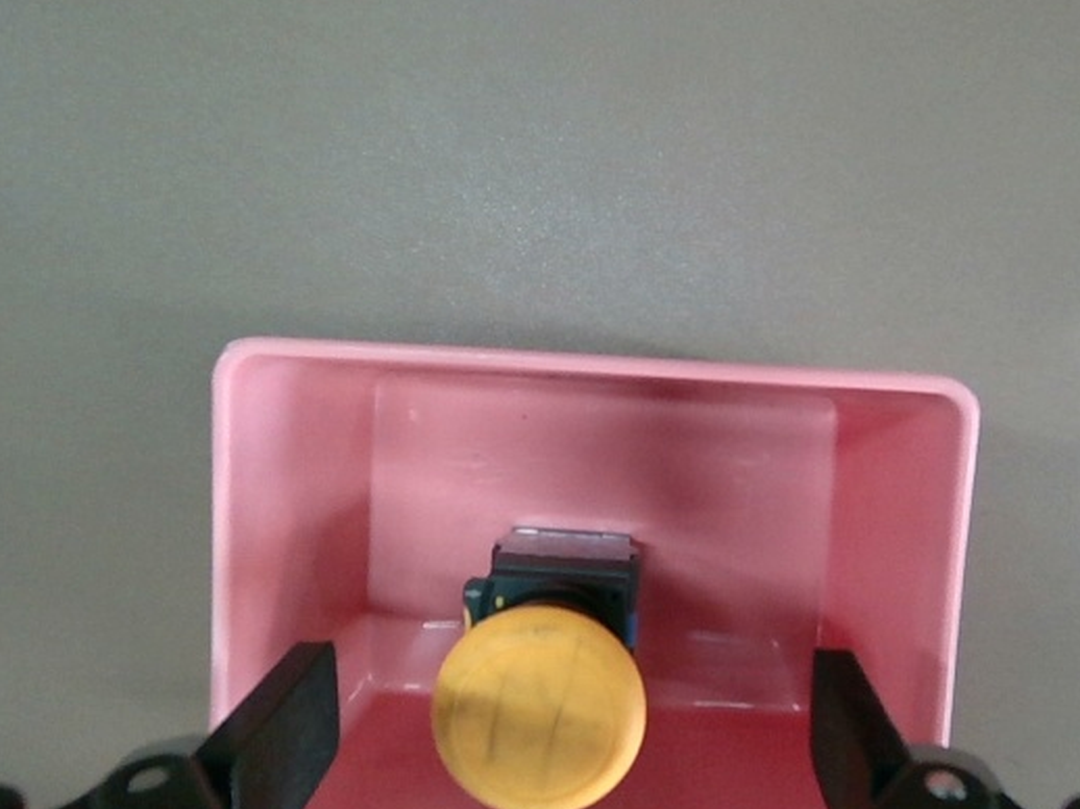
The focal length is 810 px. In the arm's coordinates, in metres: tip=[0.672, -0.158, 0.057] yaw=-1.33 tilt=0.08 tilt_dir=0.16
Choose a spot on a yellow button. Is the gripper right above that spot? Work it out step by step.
Yellow button: pixel (538, 714)
Where the gripper would land: (581, 668)
Offset right in the image: about -0.006 m
Offset up in the image: about -0.001 m
Image right, in the arm's axes = (cos(yaw), sin(yaw)) = (cos(-1.33), sin(-1.33)) = (0.238, -0.971)
Image up, in the arm's axes = (-sin(yaw), cos(yaw)) = (0.971, 0.238)
Move = offset right * image right + offset up * image up = -0.006 * (0.238, -0.971) + (-0.001) * (0.971, 0.238) = (-0.002, 0.006) m
Goal = tip + move = (0.672, -0.158) + (-0.002, 0.006) = (0.670, -0.152) m
Distance to move = sqrt((-0.002)^2 + 0.006^2) = 0.006 m
Lined up (within 0.02 m)? 0.006 < 0.02, so yes
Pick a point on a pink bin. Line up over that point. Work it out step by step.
Pink bin: pixel (276, 497)
Where the gripper would land: (581, 668)
Offset right in the image: about -0.064 m
Offset up in the image: about 0.034 m
Image right, in the arm's axes = (cos(yaw), sin(yaw)) = (cos(-1.33), sin(-1.33)) = (0.238, -0.971)
Image up, in the arm's axes = (-sin(yaw), cos(yaw)) = (0.971, 0.238)
Move = offset right * image right + offset up * image up = -0.064 * (0.238, -0.971) + 0.034 * (0.971, 0.238) = (0.018, 0.070) m
Goal = tip + move = (0.672, -0.158) + (0.018, 0.070) = (0.690, -0.088) m
Distance to move = sqrt(0.018^2 + 0.070^2) = 0.072 m
Lined up before the move (within 0.02 m)? 0.072 >= 0.02, so no
